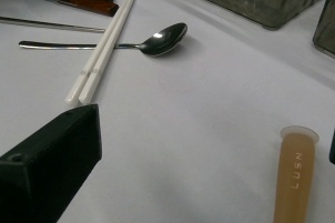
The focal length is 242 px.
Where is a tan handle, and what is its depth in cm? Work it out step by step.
Pixel: (293, 178)
Endpoints: (278, 175), (312, 178)
Size in the image = sqrt((312 - 278)^2 + (178 - 175)^2) = 34 px
Real size ≈ 1.7 cm
Distance from the camera = focal length * real size / size in the image = 242 * 1.7 / 34 = 12.1 cm
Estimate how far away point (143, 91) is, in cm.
19.2
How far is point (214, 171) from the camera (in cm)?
14.2
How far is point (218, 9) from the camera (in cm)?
26.1
